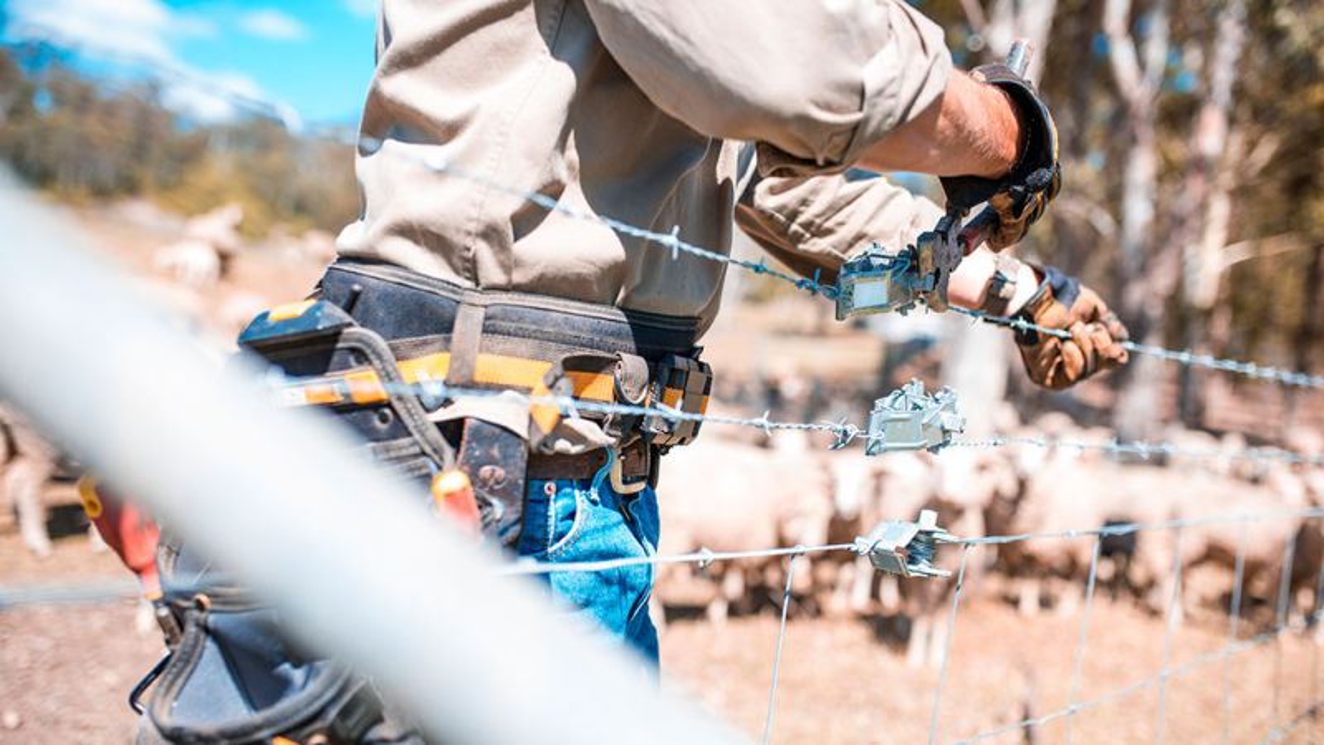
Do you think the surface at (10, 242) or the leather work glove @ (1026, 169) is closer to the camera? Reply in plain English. That would be the surface at (10, 242).
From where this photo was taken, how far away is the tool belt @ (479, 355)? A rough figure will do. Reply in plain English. Roughly 98 cm.
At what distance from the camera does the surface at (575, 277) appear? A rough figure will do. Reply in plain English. Roughly 100 cm.
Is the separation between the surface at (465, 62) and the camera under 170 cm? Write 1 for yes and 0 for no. 1
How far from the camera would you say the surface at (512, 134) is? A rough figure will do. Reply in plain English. Somewhere near 95 cm.
